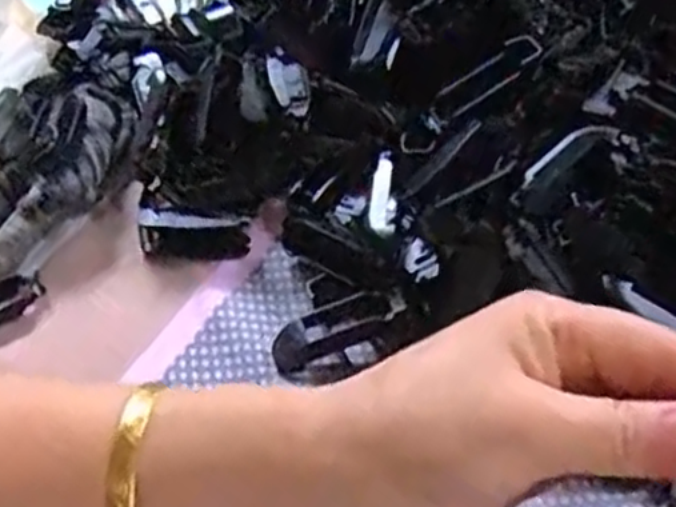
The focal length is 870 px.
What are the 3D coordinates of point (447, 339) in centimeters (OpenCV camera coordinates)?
(3.1, 2.5, 25.0)

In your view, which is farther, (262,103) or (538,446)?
(262,103)

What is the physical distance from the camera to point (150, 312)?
1.191 feet

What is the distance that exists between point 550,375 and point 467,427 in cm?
3.1

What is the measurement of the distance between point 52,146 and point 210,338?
4.59 inches

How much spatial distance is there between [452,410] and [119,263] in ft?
0.67

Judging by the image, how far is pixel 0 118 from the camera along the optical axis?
1.301ft

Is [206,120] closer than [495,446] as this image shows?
No

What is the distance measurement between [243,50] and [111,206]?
0.323 feet

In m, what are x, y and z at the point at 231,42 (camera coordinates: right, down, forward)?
(-0.052, -0.103, 0.422)

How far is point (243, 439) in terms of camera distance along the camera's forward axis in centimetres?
24.3

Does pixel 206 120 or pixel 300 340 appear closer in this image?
pixel 300 340

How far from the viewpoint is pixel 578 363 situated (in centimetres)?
23.9

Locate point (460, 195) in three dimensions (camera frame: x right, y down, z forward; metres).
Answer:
(0.049, -0.023, 0.351)

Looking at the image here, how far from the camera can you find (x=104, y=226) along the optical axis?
39.1 cm

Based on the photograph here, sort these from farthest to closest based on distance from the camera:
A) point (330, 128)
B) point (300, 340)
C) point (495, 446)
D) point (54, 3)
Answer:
point (54, 3)
point (330, 128)
point (300, 340)
point (495, 446)

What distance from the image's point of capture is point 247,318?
1.192 feet

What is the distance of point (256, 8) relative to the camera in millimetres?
430

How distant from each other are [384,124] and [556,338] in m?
0.17

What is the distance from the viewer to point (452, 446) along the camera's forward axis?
22.4 cm

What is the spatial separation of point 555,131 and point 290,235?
0.396 ft

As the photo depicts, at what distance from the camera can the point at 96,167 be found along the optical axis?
0.40 m

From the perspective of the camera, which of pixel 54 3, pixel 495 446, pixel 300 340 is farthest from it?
pixel 54 3
